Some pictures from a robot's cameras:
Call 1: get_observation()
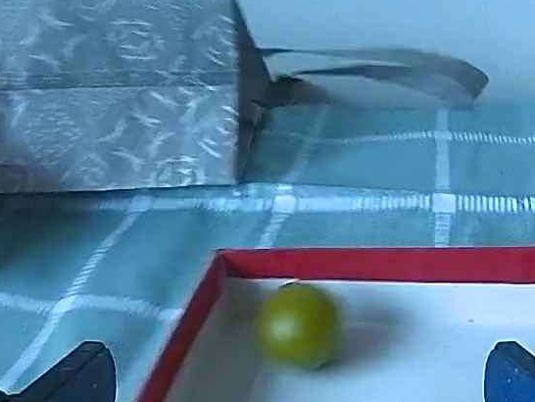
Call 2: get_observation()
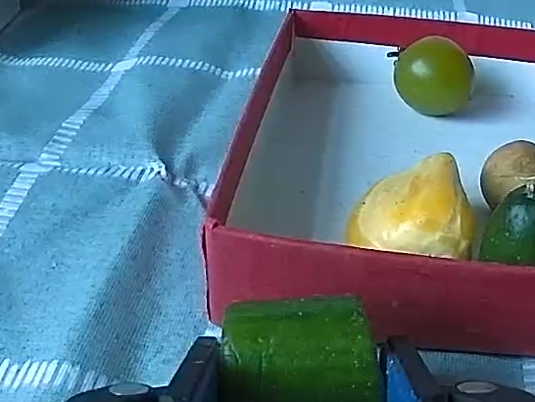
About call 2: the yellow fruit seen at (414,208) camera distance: 21.2 cm
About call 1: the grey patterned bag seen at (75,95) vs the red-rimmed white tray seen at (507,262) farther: the grey patterned bag
